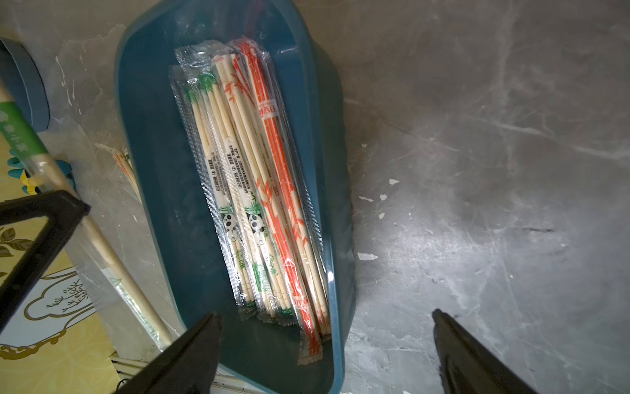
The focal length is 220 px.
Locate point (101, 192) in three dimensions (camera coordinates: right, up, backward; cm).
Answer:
(-35.1, 0.8, -35.7)

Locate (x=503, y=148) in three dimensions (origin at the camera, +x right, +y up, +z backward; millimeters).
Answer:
(104, 26, -125)

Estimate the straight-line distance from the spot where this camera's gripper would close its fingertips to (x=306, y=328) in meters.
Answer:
0.110

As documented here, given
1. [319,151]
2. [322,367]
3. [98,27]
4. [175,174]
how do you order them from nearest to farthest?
[319,151] → [322,367] → [175,174] → [98,27]

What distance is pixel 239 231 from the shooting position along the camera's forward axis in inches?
8.31

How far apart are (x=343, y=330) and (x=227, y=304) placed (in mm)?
154

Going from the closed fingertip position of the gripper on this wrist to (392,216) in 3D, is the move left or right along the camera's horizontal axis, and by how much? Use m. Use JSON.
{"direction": "right", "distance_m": 0.054}

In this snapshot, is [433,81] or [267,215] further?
[267,215]

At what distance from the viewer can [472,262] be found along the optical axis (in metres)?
0.146

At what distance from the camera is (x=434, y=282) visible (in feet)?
0.525

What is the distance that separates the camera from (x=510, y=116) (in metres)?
0.120

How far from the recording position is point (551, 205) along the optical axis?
12.2 cm

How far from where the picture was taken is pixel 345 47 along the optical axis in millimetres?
147

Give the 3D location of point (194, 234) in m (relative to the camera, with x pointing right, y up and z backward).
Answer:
(-0.116, -0.032, -0.206)

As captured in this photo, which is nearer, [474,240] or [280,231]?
[474,240]

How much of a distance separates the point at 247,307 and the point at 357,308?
0.116m

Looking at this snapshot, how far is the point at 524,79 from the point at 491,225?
0.250 feet

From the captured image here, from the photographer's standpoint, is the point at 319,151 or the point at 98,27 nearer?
the point at 319,151

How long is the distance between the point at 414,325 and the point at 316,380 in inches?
3.32

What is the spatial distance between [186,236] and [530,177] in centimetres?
25.4

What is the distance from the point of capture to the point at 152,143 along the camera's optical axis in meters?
0.177

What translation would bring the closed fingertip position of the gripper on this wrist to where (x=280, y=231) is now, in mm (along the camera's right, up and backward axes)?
(-31, 25, -83)

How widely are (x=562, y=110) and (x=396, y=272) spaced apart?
128 mm

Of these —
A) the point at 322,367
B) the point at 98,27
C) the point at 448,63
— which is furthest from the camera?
the point at 98,27

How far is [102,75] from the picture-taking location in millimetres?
277

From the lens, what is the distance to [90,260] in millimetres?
458

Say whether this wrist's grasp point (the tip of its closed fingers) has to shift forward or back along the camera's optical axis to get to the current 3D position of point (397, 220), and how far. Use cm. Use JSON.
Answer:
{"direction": "forward", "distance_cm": 6.5}
